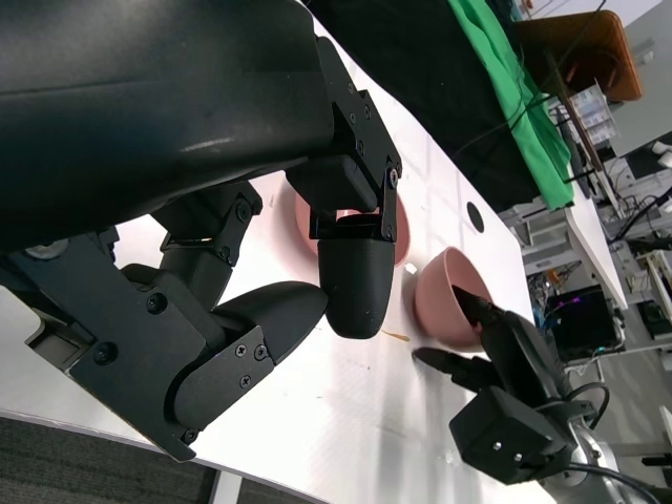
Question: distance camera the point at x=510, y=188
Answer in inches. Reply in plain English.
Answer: From the viewpoint of this photo, the point at x=510, y=188 is 42.2 in away.

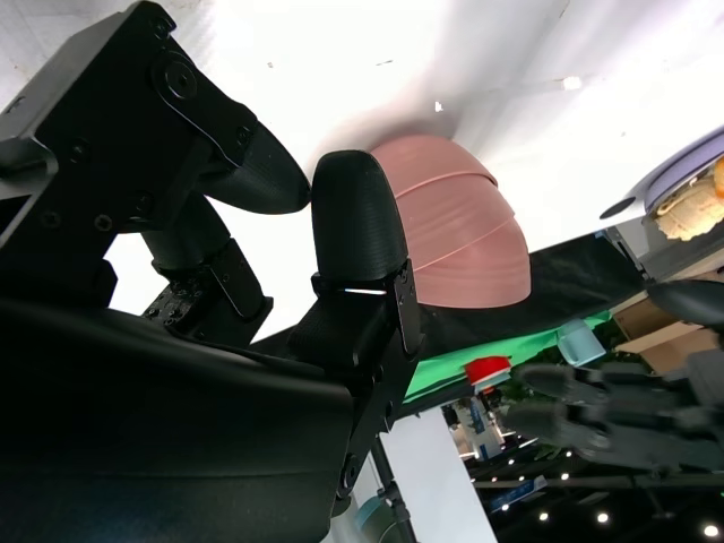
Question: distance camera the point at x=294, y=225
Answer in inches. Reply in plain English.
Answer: From the viewpoint of this photo, the point at x=294, y=225 is 15.3 in away.

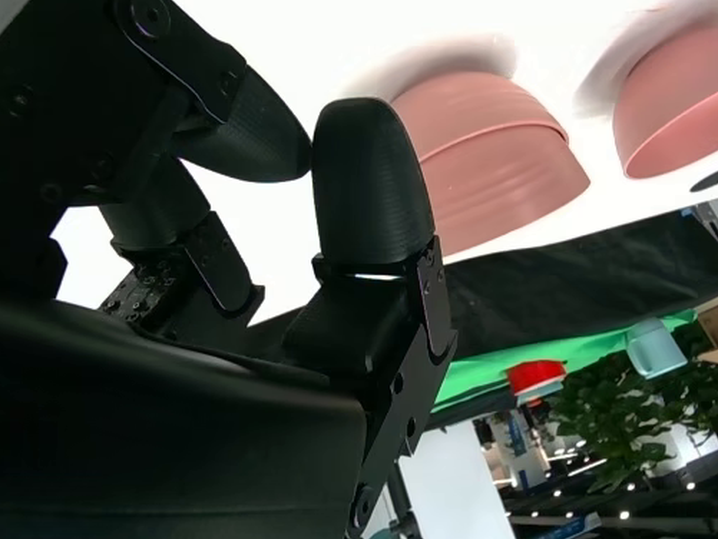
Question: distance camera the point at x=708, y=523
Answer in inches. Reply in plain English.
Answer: From the viewpoint of this photo, the point at x=708, y=523 is 141.0 in away.

